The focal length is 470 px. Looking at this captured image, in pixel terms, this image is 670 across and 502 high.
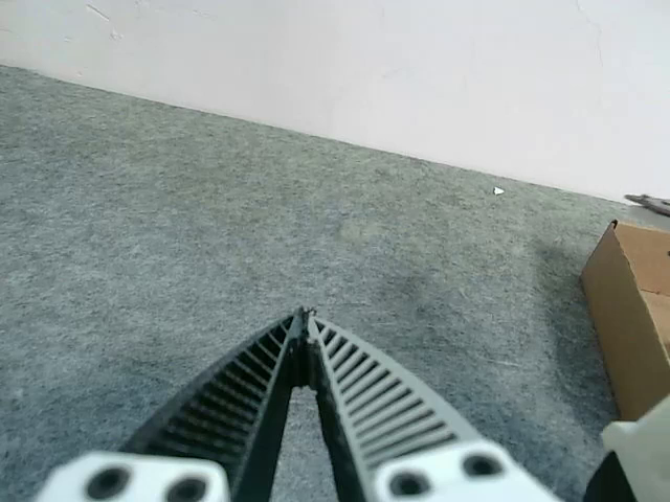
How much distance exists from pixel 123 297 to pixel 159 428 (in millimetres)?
208

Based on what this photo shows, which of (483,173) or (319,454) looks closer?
(319,454)

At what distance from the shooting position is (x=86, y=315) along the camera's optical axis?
10.21 inches

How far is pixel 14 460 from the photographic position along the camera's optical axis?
0.639 feet

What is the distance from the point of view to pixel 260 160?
419 mm

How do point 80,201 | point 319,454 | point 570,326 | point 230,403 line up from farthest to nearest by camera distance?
1. point 80,201
2. point 570,326
3. point 319,454
4. point 230,403

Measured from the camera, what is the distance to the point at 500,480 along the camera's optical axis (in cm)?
7.2

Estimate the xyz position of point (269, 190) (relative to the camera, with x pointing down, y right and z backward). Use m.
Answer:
(-0.049, -0.053, -0.382)

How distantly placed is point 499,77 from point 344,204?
0.175 m

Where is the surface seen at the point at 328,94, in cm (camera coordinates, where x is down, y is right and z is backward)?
(-14.9, -0.7, -44.8)

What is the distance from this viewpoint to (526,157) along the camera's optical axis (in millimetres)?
441

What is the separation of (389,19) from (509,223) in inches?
7.76

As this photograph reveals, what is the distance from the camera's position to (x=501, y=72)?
40.2 centimetres

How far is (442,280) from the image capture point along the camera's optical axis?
0.320 meters

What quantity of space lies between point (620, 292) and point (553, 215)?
0.138m

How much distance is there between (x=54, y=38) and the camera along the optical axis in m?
0.478

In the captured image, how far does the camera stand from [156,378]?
23.4cm

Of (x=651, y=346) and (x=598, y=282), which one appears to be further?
(x=598, y=282)

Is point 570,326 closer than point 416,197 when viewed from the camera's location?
Yes

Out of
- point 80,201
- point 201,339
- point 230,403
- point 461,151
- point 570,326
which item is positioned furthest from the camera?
point 461,151

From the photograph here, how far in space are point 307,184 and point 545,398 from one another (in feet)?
0.786

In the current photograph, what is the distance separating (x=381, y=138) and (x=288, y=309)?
0.243 m

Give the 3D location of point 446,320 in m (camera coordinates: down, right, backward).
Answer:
(0.042, 0.069, -0.291)
